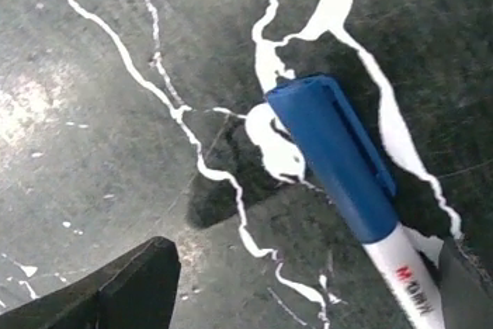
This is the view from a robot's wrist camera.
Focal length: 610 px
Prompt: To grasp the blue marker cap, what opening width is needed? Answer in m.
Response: My estimate is 0.015 m.

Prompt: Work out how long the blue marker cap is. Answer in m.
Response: That's around 0.041 m.

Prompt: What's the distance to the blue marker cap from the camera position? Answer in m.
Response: Around 0.131 m.

